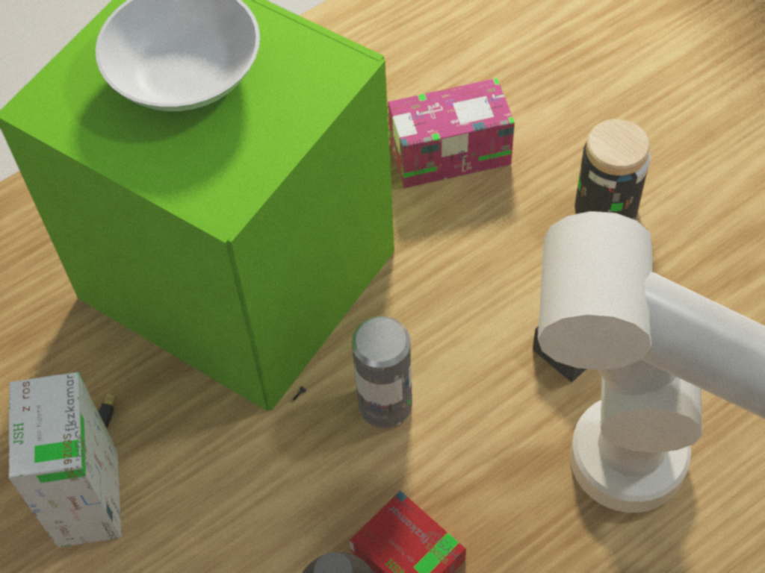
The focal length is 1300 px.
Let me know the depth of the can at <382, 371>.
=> Somewhere near 116 centimeters.
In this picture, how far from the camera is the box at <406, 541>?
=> Maybe 117 centimeters.
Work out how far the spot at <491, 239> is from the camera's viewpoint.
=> Depth: 138 centimeters.
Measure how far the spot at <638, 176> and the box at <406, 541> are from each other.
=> About 43 centimeters, straight-line.
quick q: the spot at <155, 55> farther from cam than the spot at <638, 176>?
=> No.
